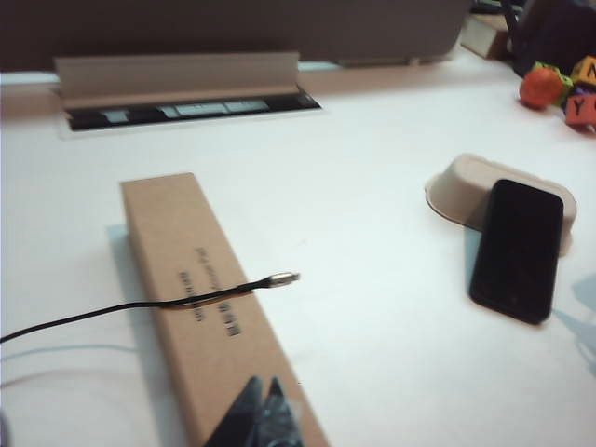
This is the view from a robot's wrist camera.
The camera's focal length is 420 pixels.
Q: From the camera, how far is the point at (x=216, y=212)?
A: Around 468 mm.
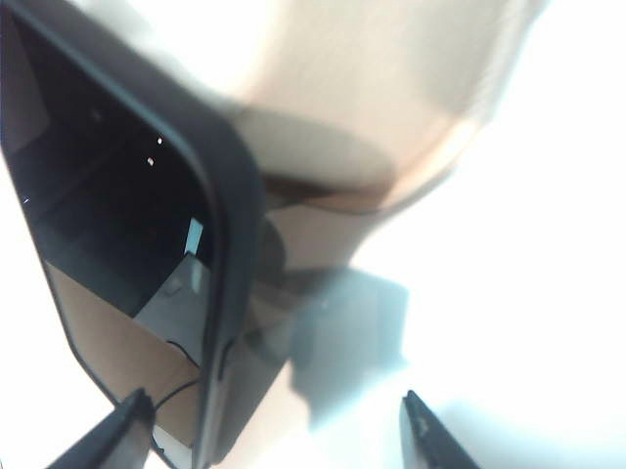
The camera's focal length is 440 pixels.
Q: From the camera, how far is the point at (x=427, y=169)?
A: Around 107 mm.
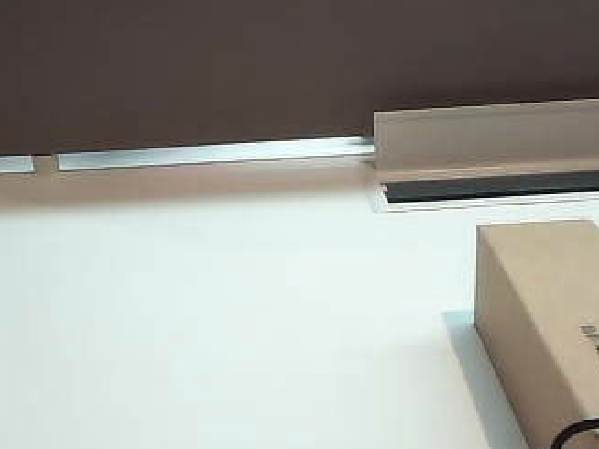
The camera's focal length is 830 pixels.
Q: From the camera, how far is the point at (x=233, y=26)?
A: Around 744 mm.
